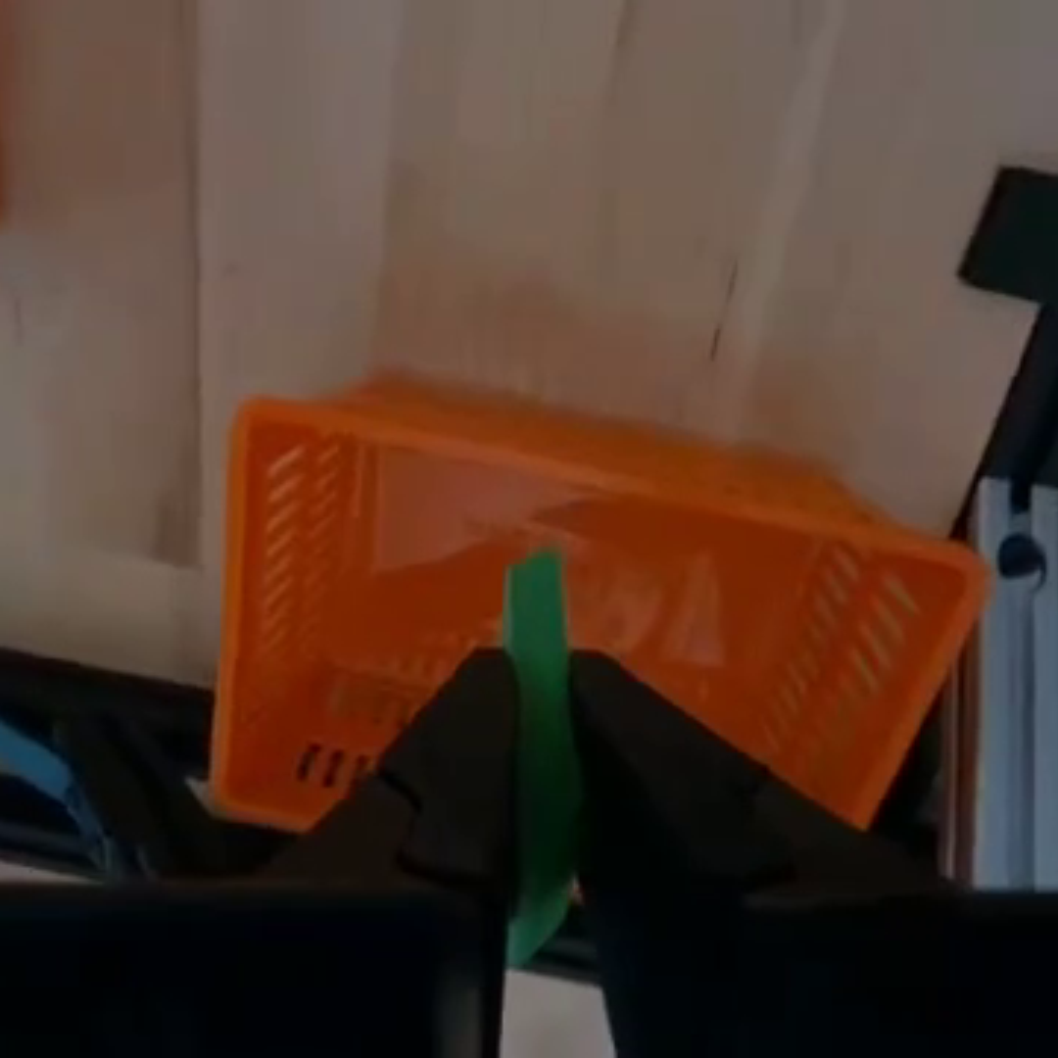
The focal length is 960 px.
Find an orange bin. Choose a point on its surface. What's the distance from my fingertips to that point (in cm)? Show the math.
Where the fingertips would meet: at (549, 703), depth ≈ 11.0 cm
Orange bin: at (786, 606), depth ≈ 25.2 cm
Ahead = object depth - fingertip depth = 25.2 - 11.0 = 14.2 cm
Right of the fingertips ≈ 7.6 cm
Down from the fingertips ≈ -0.1 cm
Distance = √(ahead² + right² + down²) = √(14.2² + 7.6² + (-0.1)²) = 16.1 cm
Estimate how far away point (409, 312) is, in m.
0.237
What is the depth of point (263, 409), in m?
0.189
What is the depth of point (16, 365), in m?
0.259
